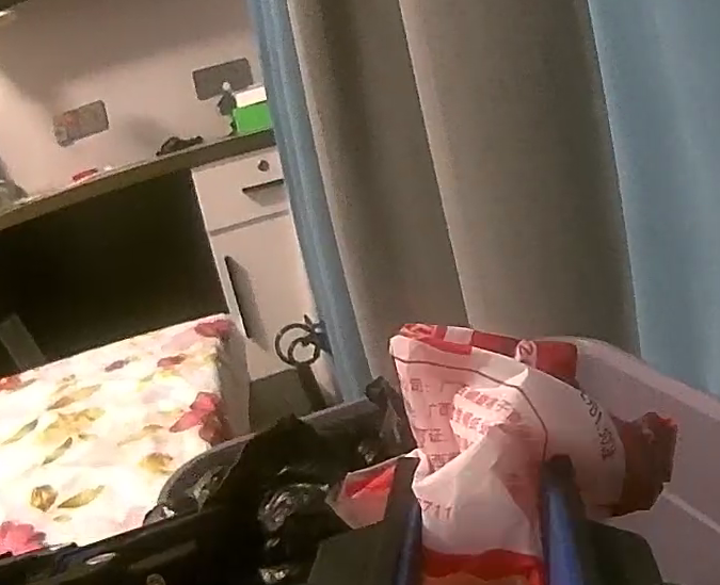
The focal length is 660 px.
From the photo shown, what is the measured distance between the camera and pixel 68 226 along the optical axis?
161.8 centimetres

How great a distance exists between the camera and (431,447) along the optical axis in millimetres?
118

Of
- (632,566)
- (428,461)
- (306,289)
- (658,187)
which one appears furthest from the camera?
(306,289)

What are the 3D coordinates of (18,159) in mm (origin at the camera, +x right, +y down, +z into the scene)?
(-1088, -417, 1851)

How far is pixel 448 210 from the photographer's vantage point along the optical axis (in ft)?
1.266

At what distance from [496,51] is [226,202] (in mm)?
1188

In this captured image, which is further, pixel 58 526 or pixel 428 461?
pixel 58 526

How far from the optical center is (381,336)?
493mm

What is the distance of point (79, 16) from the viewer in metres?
1.782

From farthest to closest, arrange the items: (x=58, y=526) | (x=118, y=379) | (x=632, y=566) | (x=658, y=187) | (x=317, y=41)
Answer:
(x=118, y=379) > (x=317, y=41) > (x=58, y=526) > (x=658, y=187) > (x=632, y=566)

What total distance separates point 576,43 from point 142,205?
4.604 ft

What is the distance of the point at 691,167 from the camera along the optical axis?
226mm

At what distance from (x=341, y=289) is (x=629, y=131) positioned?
1.264 ft

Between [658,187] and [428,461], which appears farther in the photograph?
[658,187]

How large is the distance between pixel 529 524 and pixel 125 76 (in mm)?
2044

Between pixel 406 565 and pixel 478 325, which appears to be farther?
pixel 478 325

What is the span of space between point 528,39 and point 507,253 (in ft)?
0.390

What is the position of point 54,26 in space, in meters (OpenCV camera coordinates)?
(-0.974, -0.812, 1.771)

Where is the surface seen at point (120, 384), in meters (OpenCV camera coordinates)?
(-0.220, 0.079, 0.567)

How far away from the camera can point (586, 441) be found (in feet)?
0.361

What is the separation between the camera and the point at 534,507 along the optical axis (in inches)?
4.04

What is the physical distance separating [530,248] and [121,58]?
185.2cm

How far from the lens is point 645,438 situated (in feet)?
0.393
